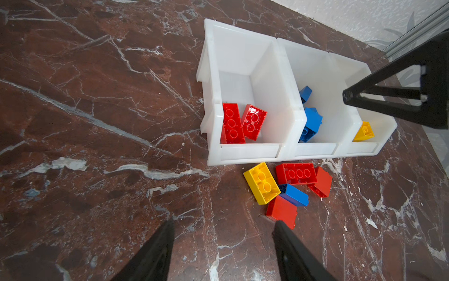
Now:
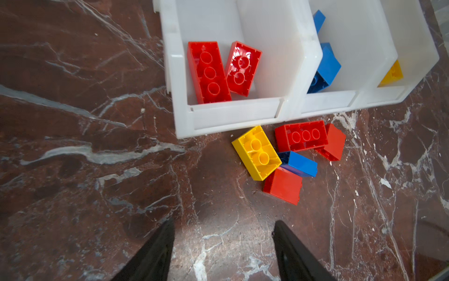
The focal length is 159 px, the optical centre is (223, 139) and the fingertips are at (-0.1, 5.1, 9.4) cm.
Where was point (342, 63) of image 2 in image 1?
[324, 121]
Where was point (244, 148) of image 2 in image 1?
[253, 178]
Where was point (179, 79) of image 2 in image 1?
[218, 128]
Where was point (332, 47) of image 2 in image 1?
[317, 110]
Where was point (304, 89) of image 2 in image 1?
[296, 139]
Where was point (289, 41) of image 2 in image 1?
[285, 109]
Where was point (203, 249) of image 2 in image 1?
[217, 257]
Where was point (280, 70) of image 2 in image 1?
[280, 126]
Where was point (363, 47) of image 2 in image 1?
[338, 113]
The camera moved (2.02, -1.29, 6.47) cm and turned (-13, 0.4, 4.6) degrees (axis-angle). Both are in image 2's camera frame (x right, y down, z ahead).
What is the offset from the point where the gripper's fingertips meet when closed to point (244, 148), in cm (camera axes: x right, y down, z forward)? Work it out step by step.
Match in image 1: (253, 178)
Lens distortion: small
Without the rotation = (253, 178) rotated by (13, -0.4, -4.6) degrees = (253, 139)
Shift in x = 253 - 244 = 9 px, too small to triangulate
Depth by eye ~ 17.2 cm
Right of the camera = (x - centre x) * depth / focal length = (244 - 223) * 17.2 / 159 = 2.3 cm
Down from the camera = (y - centre y) * depth / focal length = (148 - 139) * 17.2 / 159 = 1.0 cm
From the fingertips = (right, down, depth) - fingertips = (2.3, 1.0, 17.2) - (-0.1, 5.1, 9.4) = (2.4, -4.1, 7.8) cm
Would closing now pinch that exact spot? no
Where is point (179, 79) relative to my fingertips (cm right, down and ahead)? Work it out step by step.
Match in image 1: (218, 128)
Lens distortion: small
Without the rotation = (218, 128) rotated by (13, -0.4, -4.6) degrees = (214, 91)
Shift in x = 214 - 179 = 35 px
Pixels from centre = 214 - 223 = -9 px
Depth = (focal length * move right - pixels from centre * move ahead) / shift = (159 * 2.02 - (-9) * 6.47) / 35 = (321.18 - (-58.23)) / 35 = 379.41 / 35 = 10.8 cm
Right of the camera ~ -3.0 cm
Down from the camera ~ -3.8 cm
From the fingertips = (right, down, depth) - fingertips = (-3.0, -3.8, 10.8) - (-0.1, 5.1, 9.4) = (-2.9, -8.9, 1.4) cm
Would closing now pinch that exact spot? no
